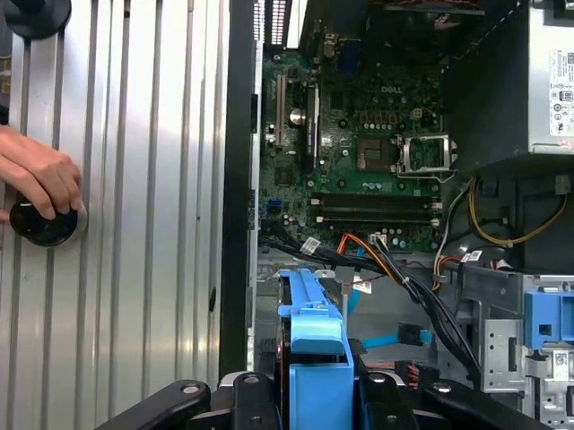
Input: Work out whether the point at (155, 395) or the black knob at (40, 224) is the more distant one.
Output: The black knob at (40, 224) is the more distant one.
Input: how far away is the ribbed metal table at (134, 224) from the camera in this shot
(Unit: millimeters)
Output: The depth is 440 millimeters.
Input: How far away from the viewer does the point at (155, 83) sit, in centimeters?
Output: Roughly 45.0 centimeters.
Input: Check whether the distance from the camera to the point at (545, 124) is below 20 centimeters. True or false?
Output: false
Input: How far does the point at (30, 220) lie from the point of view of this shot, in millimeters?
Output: Around 382 millimeters.
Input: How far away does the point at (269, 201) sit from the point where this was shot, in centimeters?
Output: 42.5 centimeters, roughly.
